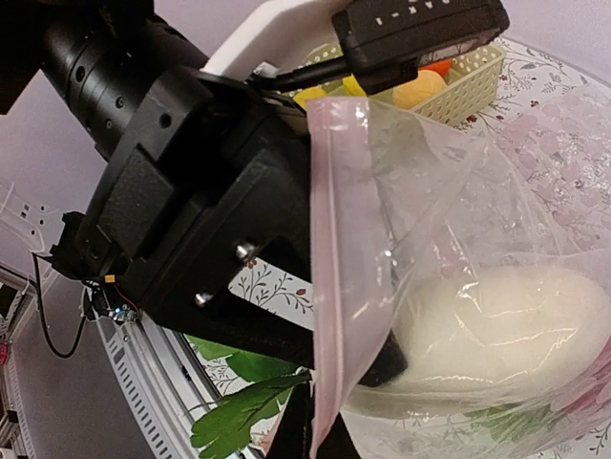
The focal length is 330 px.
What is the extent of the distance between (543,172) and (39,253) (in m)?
0.653

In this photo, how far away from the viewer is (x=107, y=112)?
0.294 feet

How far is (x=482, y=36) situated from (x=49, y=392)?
0.735 meters

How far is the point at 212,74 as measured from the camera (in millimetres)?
81

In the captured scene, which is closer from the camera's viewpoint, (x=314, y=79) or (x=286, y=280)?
(x=314, y=79)

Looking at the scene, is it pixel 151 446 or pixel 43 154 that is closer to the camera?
pixel 151 446

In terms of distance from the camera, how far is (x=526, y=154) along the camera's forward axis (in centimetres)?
33.8

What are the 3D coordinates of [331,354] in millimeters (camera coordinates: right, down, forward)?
(6, 29, 70)

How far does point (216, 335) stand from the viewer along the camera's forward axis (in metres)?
0.090

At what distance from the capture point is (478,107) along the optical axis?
0.385 m

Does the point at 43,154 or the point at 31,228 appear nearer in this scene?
the point at 31,228

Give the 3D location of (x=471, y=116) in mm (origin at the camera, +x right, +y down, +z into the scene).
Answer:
(226, -153, 391)

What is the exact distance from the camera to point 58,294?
0.524 m

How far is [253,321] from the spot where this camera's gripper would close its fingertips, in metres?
0.030

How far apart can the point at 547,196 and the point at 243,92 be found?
0.371 metres

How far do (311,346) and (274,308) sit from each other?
275 mm

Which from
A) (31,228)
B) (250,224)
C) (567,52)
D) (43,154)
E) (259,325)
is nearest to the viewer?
(250,224)

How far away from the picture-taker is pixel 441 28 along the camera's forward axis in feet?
0.237

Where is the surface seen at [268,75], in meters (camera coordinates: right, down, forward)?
(-0.013, -0.051, 0.100)

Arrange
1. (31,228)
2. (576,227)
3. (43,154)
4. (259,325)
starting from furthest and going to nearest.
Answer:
(43,154)
(31,228)
(576,227)
(259,325)

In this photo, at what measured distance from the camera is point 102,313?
0.443 meters

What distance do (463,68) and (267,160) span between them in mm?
475

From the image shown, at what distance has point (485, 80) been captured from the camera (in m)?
0.344

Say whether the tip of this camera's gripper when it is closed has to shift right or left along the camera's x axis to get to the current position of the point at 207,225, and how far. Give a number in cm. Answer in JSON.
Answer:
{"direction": "left", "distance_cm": 2.4}

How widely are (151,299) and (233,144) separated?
48 millimetres

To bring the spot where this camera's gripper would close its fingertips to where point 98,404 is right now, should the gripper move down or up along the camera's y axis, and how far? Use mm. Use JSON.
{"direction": "down", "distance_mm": 219}

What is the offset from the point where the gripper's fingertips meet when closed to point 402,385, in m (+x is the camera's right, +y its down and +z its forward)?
(0.029, -0.001, 0.001)
